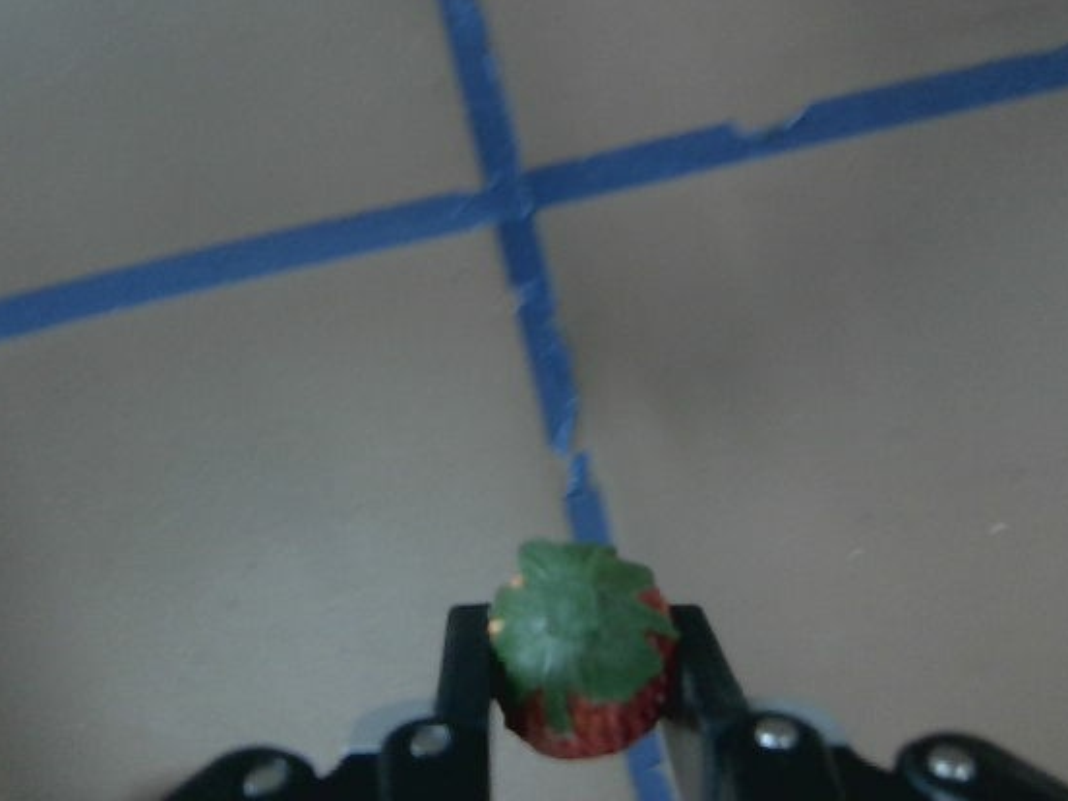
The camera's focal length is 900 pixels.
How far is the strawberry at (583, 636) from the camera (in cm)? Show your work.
Real size: about 3.0 cm
Opposite edges: (583, 544), (583, 757)
Size in the image = 757 - 544 = 213 px
Distance = focal length * real size / size in the image = 900 * 3.0 / 213 = 12.7 cm
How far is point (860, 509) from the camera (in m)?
0.216
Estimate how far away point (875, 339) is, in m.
0.210
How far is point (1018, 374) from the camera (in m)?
0.210
